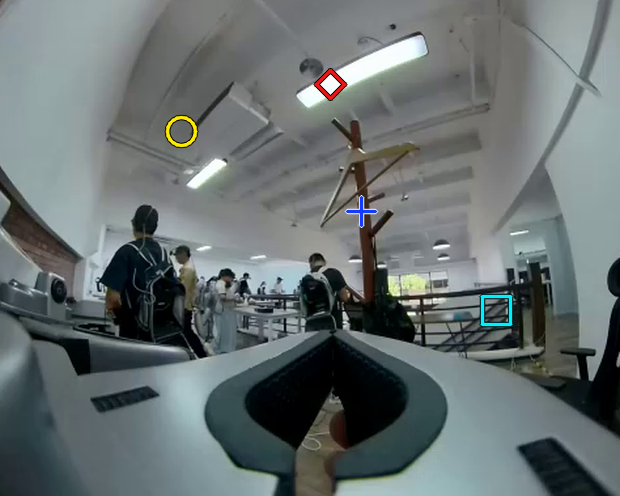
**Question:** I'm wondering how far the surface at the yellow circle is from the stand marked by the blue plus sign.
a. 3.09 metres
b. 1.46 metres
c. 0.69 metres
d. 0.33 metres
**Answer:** a

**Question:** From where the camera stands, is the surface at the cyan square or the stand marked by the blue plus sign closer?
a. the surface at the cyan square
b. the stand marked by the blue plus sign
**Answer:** b

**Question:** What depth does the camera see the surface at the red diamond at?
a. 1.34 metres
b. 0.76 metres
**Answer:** a

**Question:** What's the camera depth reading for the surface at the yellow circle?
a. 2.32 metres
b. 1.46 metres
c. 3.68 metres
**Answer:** a

